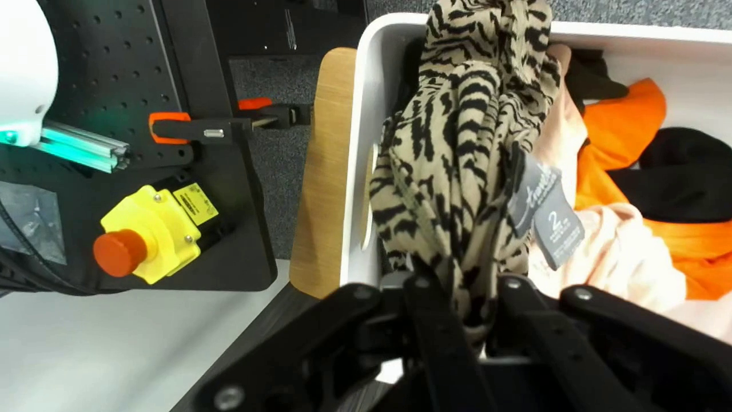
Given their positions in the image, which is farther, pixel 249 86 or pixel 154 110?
pixel 249 86

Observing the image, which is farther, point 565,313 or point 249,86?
point 249,86

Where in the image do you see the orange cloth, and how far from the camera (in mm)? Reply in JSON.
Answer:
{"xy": [620, 126], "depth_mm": 368}

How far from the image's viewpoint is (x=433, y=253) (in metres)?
0.133

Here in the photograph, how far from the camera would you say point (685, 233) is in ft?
1.176

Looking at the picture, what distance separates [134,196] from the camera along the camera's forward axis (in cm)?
37.5

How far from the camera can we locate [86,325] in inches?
39.22

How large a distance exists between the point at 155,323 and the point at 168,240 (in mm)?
774

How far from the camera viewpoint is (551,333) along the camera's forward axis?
0.314ft

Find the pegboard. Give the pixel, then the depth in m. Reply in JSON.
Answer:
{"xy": [109, 57], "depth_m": 0.391}

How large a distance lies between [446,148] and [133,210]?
32.8 centimetres

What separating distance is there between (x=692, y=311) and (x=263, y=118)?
0.479m

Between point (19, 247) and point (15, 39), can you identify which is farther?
point (19, 247)

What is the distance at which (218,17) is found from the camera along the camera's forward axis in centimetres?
37.6

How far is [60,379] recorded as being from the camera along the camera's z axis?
33.42 inches

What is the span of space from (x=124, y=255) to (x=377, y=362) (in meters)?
0.308

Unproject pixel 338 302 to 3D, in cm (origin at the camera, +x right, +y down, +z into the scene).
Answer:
(-0.8, 2.6, 11.5)

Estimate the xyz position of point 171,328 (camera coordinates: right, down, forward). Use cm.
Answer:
(-47.2, 28.9, 100.8)

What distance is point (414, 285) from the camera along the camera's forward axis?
4.97 inches
